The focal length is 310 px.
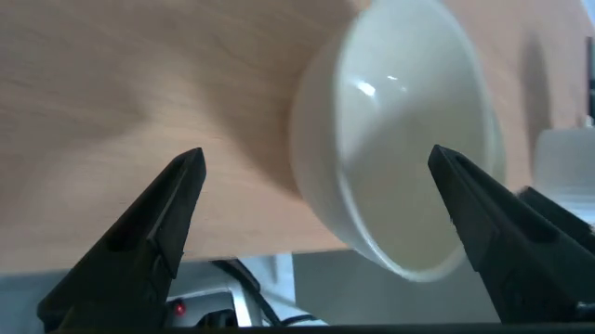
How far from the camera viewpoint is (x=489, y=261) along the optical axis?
0.093 metres

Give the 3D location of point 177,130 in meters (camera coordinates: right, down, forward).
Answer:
(-0.050, -0.018, 0.126)

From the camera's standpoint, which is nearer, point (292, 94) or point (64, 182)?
point (64, 182)

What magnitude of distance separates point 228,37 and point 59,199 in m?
0.098

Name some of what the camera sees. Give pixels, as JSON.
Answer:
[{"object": "bowl", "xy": [400, 176]}]

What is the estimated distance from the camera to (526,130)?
1.569 feet

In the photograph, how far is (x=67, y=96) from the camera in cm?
10.3

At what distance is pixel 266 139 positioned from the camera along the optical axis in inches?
6.15

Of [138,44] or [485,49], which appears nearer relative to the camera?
[138,44]

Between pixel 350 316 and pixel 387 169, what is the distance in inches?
26.94

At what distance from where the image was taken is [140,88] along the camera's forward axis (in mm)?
118

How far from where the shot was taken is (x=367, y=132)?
209 millimetres

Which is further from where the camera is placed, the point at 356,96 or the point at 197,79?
the point at 356,96

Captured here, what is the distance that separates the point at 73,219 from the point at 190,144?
0.163 ft

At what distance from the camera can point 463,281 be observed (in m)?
0.561

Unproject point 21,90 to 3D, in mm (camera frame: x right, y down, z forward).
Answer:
(-88, -26, 95)

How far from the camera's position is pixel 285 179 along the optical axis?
0.165 metres

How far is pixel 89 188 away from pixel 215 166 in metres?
0.049
